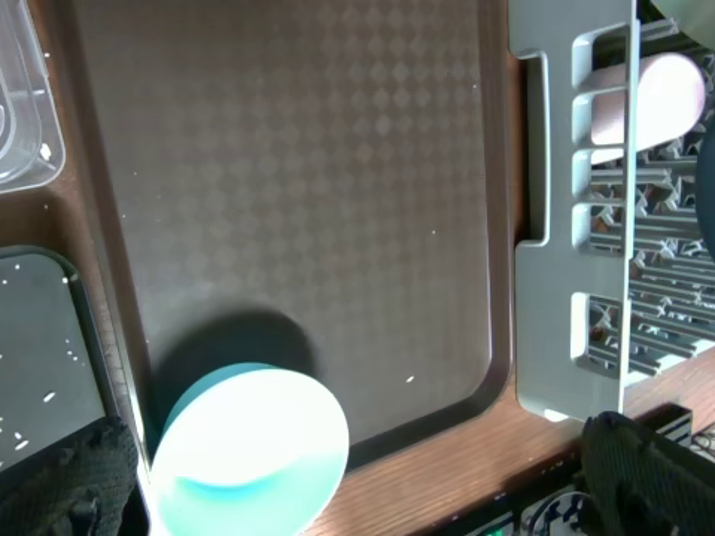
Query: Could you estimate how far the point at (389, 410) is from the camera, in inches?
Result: 15.2 inches.
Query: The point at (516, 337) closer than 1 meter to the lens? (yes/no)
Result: Yes.
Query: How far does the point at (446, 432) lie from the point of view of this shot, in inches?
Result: 16.2 inches.
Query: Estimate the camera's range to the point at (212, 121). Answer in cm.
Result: 29.0 centimeters.
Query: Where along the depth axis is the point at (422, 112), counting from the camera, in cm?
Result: 35.9 centimeters.
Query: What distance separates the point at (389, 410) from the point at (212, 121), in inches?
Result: 9.9 inches.
